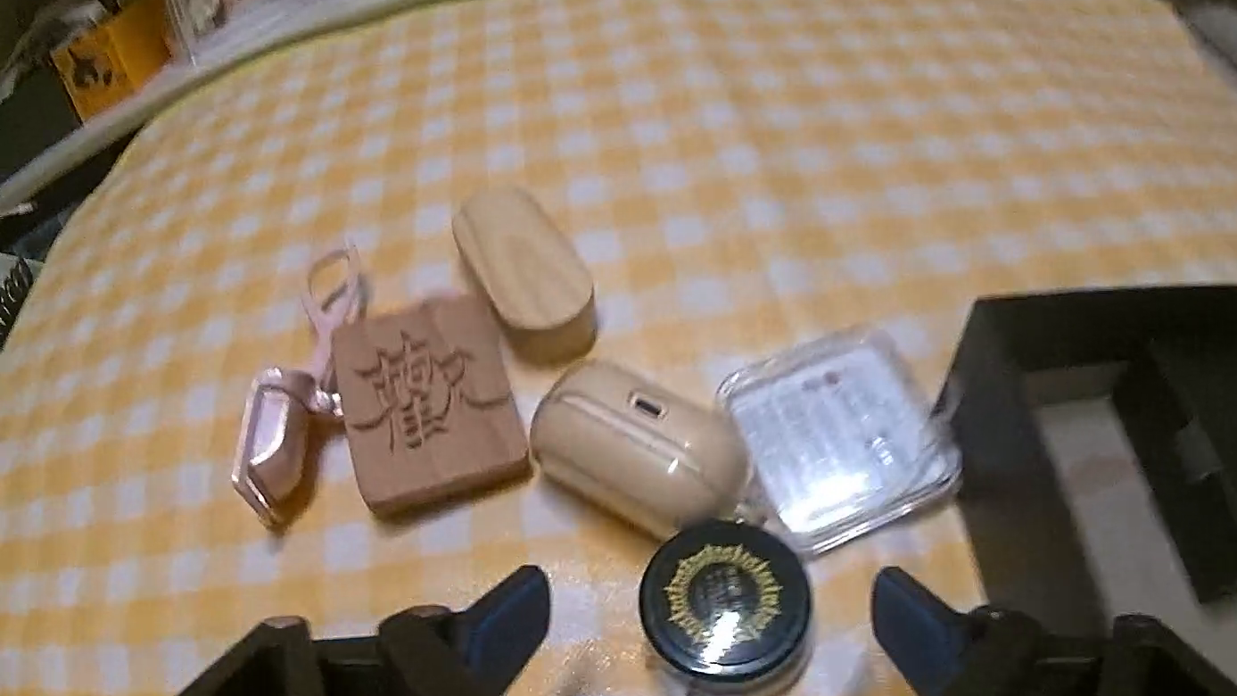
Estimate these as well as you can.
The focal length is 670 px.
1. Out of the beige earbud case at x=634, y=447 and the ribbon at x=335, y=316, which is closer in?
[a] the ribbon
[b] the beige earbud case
b
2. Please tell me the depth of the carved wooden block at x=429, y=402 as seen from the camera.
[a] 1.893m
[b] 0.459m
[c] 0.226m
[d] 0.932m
c
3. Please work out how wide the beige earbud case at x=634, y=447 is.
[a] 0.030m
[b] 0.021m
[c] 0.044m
c
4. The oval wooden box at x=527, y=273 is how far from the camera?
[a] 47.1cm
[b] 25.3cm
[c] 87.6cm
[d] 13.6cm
b
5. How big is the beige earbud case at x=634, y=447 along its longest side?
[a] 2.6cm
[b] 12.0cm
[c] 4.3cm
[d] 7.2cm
d
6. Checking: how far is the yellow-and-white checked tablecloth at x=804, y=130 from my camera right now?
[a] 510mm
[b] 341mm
b
